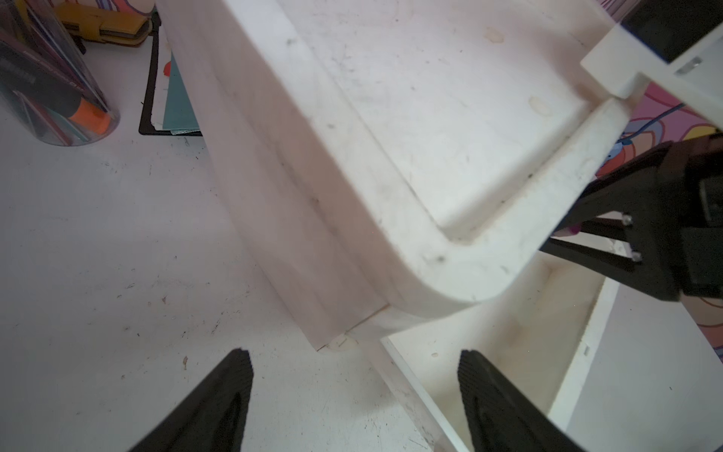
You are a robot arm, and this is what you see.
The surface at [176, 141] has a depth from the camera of 33.7 cm.
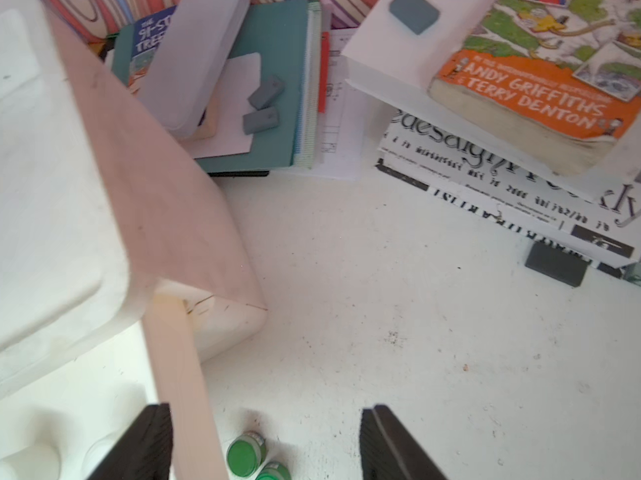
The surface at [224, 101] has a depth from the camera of 42.8 cm.
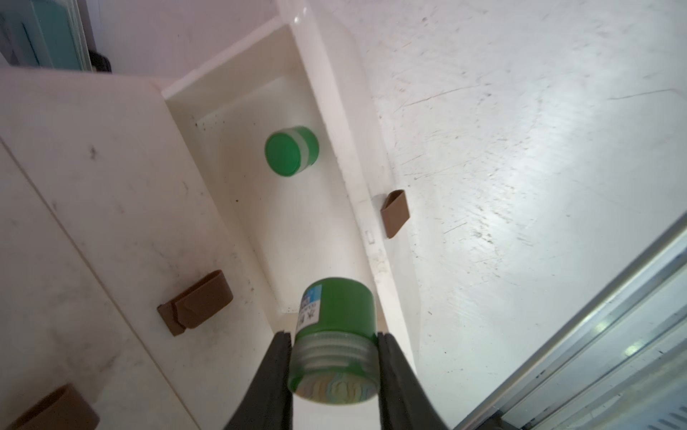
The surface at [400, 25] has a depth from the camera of 16.6 cm.
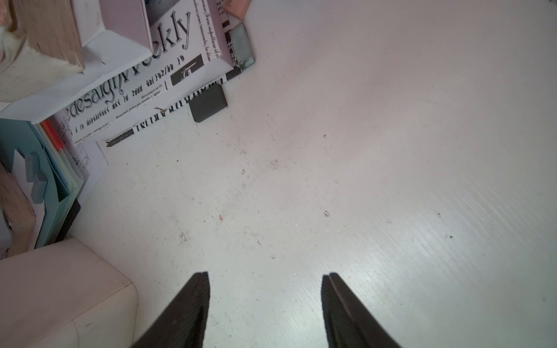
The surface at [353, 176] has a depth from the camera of 18.5 cm.
